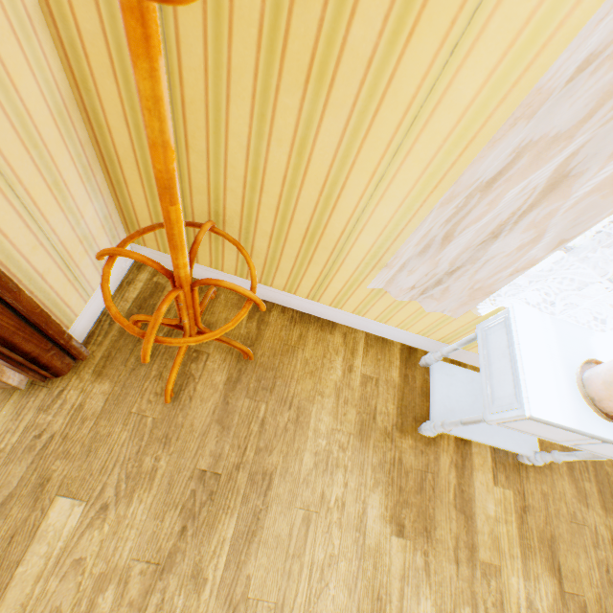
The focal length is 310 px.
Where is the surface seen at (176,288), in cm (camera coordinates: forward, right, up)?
(120, -51, 7)

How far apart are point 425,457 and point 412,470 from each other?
0.13 metres

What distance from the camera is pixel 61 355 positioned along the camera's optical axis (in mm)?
1509

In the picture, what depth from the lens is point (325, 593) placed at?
4.83ft

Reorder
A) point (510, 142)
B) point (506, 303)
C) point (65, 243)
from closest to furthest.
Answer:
point (510, 142), point (65, 243), point (506, 303)

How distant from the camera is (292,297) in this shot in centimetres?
202

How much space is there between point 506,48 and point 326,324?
162 centimetres

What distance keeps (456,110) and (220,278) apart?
153cm

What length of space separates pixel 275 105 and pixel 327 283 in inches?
38.6

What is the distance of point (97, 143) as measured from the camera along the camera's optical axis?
4.28 ft

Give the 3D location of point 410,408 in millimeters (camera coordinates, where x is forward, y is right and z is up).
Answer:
(2025, 687, -674)

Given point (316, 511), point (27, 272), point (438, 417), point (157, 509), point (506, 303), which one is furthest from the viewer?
point (438, 417)

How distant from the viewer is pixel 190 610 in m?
1.33

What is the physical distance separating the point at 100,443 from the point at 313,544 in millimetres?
1180

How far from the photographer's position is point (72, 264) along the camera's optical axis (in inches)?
56.4

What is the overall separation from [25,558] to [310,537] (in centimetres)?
123

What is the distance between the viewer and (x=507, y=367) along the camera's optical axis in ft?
4.59

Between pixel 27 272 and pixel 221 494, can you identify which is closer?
pixel 27 272

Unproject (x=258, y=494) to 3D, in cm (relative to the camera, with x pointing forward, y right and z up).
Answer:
(159, -25, -97)

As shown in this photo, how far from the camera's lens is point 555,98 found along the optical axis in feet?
2.54

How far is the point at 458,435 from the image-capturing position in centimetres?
184

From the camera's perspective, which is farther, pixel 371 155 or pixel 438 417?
pixel 438 417
